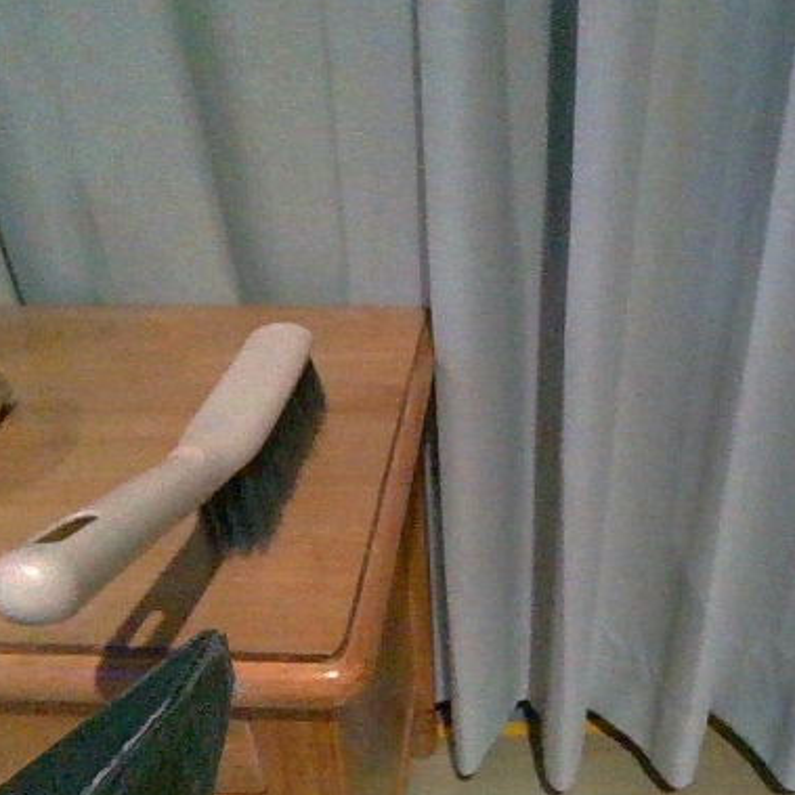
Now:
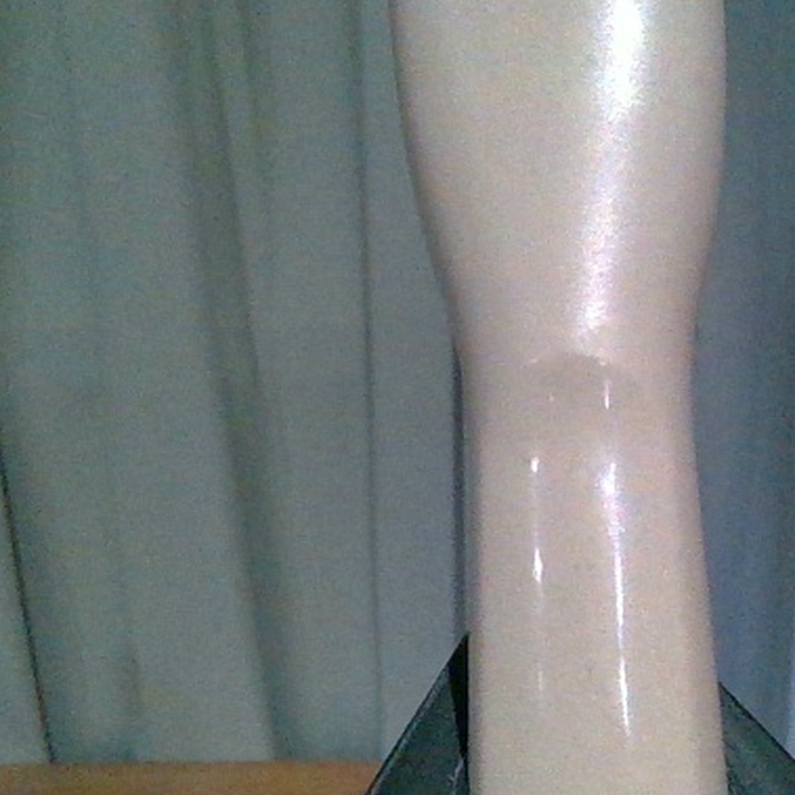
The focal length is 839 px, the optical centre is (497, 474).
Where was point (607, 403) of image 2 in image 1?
out of view
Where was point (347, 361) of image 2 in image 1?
out of view
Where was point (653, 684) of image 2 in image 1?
moved
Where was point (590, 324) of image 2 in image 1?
out of view
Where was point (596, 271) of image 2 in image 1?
out of view
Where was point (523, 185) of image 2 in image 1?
out of view
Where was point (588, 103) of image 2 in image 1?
out of view
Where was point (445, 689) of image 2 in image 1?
on the gripper
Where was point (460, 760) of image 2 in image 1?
on the gripper
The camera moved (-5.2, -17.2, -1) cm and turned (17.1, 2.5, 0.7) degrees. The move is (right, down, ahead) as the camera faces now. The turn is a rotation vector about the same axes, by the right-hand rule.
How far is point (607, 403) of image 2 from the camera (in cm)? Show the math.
In image 1: out of view, so can't triangulate
Depth ≈ 8.1 cm
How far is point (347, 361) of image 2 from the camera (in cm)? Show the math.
In image 1: out of view, so can't triangulate
Depth ≈ 60.2 cm
